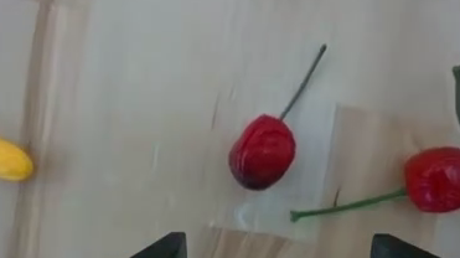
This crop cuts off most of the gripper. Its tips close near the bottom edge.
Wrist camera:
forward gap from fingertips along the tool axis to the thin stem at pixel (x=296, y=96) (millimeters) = 45
